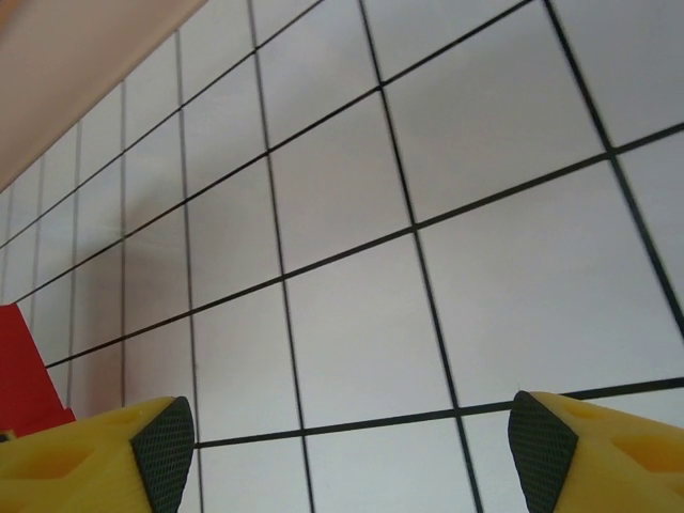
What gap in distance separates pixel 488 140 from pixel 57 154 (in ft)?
1.850

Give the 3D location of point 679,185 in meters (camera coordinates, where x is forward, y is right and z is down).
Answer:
(0.174, 0.141, -0.032)

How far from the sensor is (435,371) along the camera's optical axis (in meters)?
0.219

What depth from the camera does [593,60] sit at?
0.202 metres

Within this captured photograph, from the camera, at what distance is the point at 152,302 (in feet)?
1.220

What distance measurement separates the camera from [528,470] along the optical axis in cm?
8.6

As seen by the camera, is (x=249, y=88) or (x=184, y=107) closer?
(x=249, y=88)

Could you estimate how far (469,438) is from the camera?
20.3 cm

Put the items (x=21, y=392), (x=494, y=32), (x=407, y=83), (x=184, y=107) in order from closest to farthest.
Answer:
(x=494, y=32), (x=407, y=83), (x=21, y=392), (x=184, y=107)

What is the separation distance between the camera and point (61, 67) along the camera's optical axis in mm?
489

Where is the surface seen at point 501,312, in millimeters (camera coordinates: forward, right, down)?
(205, 78, 25)

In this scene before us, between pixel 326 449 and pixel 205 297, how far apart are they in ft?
0.503

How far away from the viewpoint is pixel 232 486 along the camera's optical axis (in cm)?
28.3

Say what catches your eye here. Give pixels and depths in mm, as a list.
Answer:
- red paper (21, 370): 332 mm

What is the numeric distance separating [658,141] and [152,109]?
427mm

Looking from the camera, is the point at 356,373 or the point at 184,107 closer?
the point at 356,373

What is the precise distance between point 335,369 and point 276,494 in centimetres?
8.9

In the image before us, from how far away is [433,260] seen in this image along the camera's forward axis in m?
0.230
